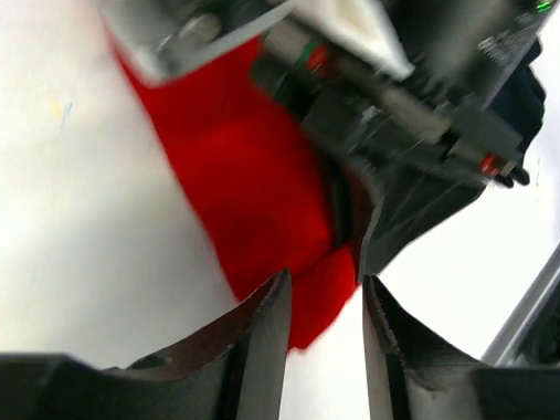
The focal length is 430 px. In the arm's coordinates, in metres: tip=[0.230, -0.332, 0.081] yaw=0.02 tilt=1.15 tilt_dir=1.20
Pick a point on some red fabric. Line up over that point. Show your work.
Red fabric: pixel (242, 161)
Where the gripper would land: (235, 282)
Gap right in the picture ≈ -0.002 m
Gap up in the picture ≈ 0.056 m
Picture right, in the arm's axes = (cos(yaw), sin(yaw)) = (cos(0.02), sin(0.02)) = (1.000, 0.020)
Picture up, in the arm's axes = (-sin(yaw), cos(yaw)) = (-0.020, 1.000)
Move = gap right × picture right + gap up × picture up = -0.002 × (1.000, 0.020) + 0.056 × (-0.020, 1.000) = (-0.003, 0.056) m
Target = tip + move = (0.230, -0.332) + (-0.003, 0.056) = (0.227, -0.276) m
Length of the move = √((-0.003)² + 0.056²) = 0.056 m
Lined up before moving (within 0.02 m)? 0.056 ≥ 0.02, so no
